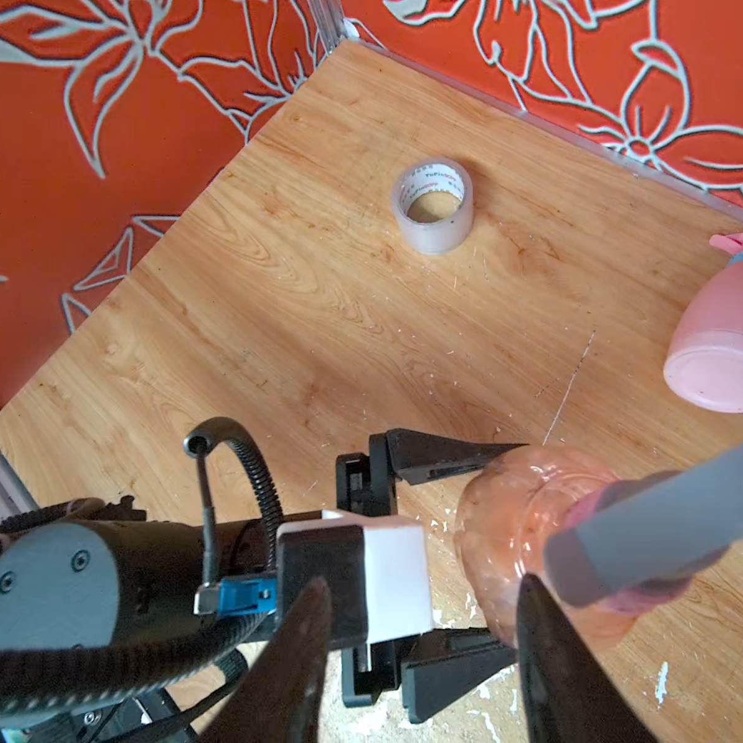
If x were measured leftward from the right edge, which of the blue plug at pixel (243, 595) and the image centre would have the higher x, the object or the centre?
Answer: the object
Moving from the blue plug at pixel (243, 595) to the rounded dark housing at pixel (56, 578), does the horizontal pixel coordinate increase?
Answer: no
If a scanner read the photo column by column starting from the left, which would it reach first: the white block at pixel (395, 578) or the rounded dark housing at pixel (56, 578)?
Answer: the rounded dark housing
